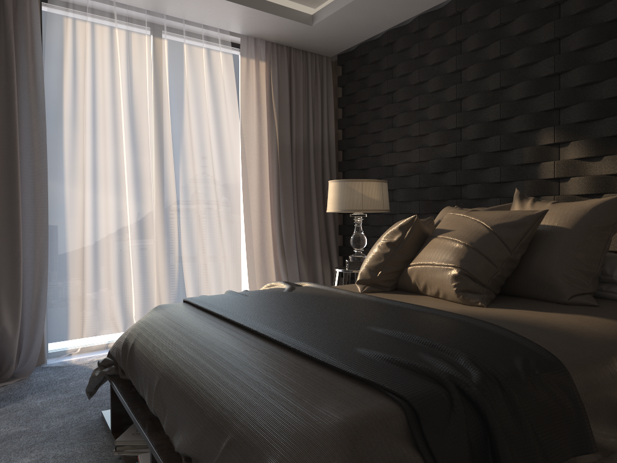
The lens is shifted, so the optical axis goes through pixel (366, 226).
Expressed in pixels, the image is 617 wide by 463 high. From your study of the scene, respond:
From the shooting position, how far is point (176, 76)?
13.4 ft

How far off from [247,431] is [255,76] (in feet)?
12.5

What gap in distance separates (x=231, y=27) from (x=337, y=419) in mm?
3854

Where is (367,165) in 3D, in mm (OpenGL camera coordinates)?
(4, 530, -4626)

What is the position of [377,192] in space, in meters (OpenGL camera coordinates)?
(0.07, 0.24, -3.70)

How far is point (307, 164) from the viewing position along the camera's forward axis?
494cm

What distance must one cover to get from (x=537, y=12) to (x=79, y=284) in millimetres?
3426

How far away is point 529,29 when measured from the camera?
317 centimetres

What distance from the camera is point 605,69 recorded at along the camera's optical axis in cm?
278

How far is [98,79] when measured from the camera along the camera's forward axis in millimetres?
3675

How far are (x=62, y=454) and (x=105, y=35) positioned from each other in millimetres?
2818

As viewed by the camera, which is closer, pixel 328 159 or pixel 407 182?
pixel 407 182

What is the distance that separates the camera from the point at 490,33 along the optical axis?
3.44 metres

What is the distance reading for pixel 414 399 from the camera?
3.92ft

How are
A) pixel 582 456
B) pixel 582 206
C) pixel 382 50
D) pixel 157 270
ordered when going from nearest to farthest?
pixel 582 456 < pixel 582 206 < pixel 157 270 < pixel 382 50

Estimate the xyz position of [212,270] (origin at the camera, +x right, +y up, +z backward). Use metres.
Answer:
(-1.26, -0.37, -4.33)

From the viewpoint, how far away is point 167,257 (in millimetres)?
4071

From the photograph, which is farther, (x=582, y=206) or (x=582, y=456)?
(x=582, y=206)

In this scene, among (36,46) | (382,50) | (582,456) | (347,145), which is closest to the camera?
(582,456)

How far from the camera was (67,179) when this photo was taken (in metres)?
3.57

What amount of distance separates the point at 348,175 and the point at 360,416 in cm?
382

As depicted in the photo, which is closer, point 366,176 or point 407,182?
point 407,182

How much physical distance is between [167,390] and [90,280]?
2.41 meters
